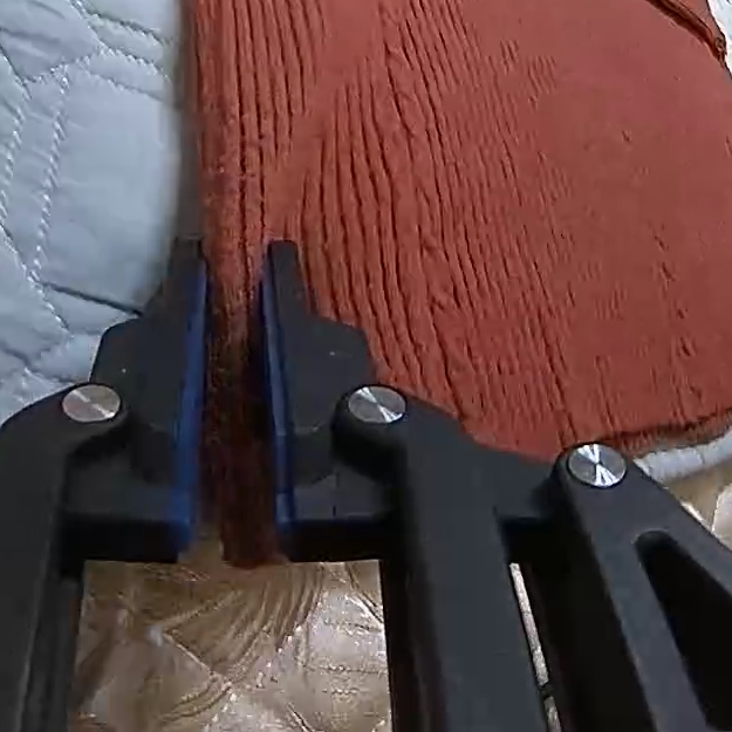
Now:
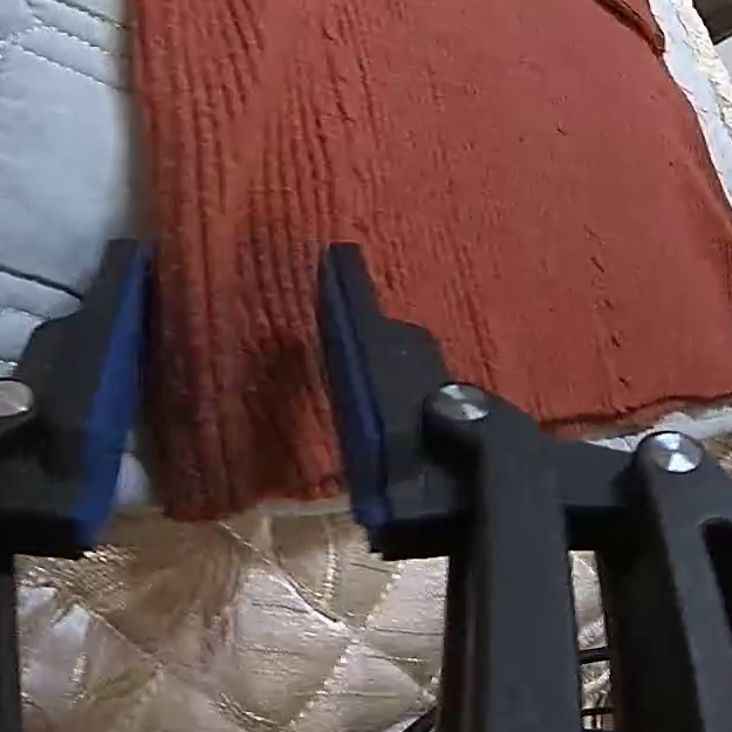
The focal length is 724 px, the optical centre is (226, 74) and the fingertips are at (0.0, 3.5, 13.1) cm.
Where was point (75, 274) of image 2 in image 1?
[145, 297]
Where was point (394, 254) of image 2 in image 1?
[460, 271]
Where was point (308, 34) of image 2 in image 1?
[369, 50]
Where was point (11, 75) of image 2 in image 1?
[77, 99]
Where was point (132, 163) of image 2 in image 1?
[196, 184]
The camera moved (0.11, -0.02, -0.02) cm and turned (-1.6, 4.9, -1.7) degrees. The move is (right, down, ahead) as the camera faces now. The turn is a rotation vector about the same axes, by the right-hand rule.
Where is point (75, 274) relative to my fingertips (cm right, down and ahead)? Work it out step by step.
Match in image 1: (145, 297)
Lens distortion: small
Without the rotation = (145, 297) rotated by (1.6, -4.9, 1.7) degrees = (76, 274)
Parallax in x = 76 - 75 = 1 px, too small to triangulate
Estimated depth ≈ 11.9 cm
Right of the camera ≈ -2.6 cm
Down from the camera ≈ 3.4 cm
From the fingertips = (right, down, depth) - fingertips = (-2.6, 3.4, 11.9) - (0.0, 3.5, 13.1) = (-2.6, -0.1, -1.2) cm
Between the fingers? maybe
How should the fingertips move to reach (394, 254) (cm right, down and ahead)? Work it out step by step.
Match in image 1: (460, 271)
Lens distortion: too large to triangulate
Estimated depth ≈ 15.6 cm
Right of the camera ≈ 3.8 cm
Down from the camera ≈ 4.0 cm
From the fingertips = (right, down, depth) - fingertips = (3.8, 4.0, 15.6) - (0.0, 3.5, 13.1) = (3.8, 0.5, 2.5) cm
Between the fingers? no
